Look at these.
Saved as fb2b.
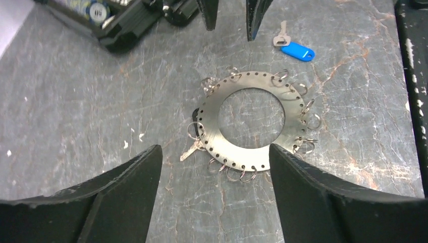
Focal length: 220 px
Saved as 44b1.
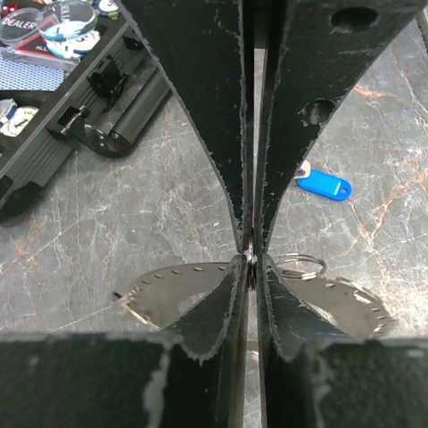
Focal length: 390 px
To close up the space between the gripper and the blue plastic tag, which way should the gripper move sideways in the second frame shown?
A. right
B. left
A
